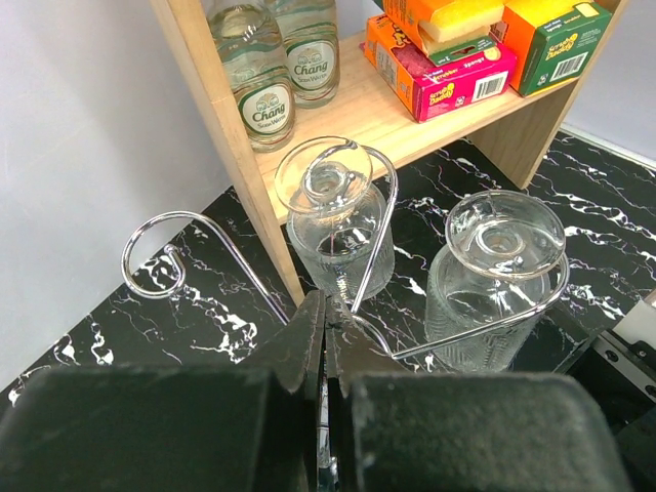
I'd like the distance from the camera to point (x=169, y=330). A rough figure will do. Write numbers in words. Fifty-five centimetres
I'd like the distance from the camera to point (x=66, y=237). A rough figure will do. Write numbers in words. Forty-eight centimetres
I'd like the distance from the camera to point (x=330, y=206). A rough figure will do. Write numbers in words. Twenty-three centimetres
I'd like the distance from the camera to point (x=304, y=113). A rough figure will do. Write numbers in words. Forty-three centimetres
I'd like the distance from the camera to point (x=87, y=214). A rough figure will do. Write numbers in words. Forty-nine centimetres
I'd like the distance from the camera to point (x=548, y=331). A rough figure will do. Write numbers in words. Twenty centimetres
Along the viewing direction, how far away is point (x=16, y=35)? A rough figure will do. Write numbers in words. Thirty-four centimetres
